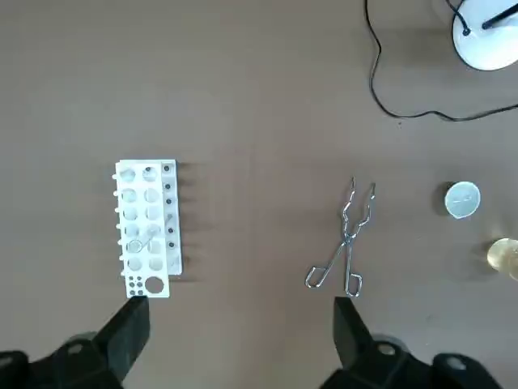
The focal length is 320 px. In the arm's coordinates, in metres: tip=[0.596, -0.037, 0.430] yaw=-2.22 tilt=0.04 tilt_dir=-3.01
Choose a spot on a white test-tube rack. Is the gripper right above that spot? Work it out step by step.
White test-tube rack: at (148, 227)
Going straight down, the gripper lands at: (252, 189)
Gap right in the picture ≈ -0.163 m
Gap up in the picture ≈ -0.045 m
Picture right, in the arm's axes = (cos(yaw), sin(yaw)) = (cos(-2.22), sin(-2.22)) = (-0.605, -0.797)
Picture up, in the arm's axes = (-sin(yaw), cos(yaw)) = (0.797, -0.605)
Move = gap right × picture right + gap up × picture up = -0.163 × (-0.605, -0.797) + (-0.045) × (0.797, -0.605) = (0.063, 0.157) m
New position = tip + move = (0.596, -0.037) + (0.063, 0.157) = (0.659, 0.120) m
Length of the move = √(0.063² + 0.157²) = 0.169 m
Lined up (within 0.02 m)? 0.169 ≥ 0.02, so no
